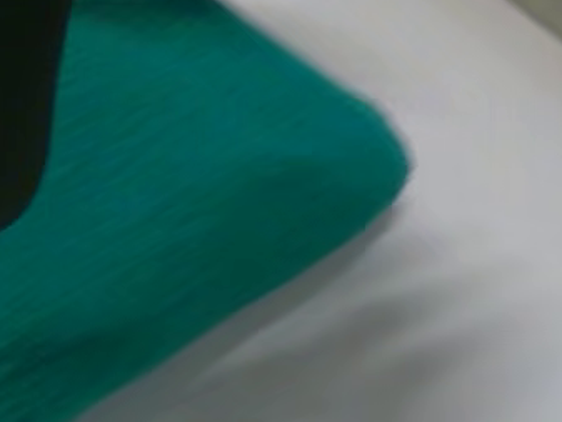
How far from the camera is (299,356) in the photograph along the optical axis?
236 mm

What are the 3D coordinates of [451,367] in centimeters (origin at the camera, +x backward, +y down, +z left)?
(-25.7, 6.2, -6.7)

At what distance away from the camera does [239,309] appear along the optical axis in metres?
0.244

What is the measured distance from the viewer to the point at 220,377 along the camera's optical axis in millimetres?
219

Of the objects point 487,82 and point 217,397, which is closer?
point 217,397

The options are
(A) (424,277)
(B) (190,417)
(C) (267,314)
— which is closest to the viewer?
(B) (190,417)

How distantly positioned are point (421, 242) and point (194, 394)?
145 millimetres

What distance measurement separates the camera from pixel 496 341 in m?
0.278

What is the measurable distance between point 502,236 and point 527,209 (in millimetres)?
45

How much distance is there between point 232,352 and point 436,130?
0.237 meters

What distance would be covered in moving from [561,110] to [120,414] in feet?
1.522

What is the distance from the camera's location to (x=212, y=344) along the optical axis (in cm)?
22.8

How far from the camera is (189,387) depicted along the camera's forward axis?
21.3 centimetres

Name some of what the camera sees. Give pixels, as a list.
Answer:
- cloth [150,262]

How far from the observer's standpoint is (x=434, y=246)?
0.315 meters

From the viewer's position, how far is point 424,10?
0.602 metres

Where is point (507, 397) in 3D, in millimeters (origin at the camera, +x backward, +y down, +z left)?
(-255, 74, -90)

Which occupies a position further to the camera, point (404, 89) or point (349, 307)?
point (404, 89)
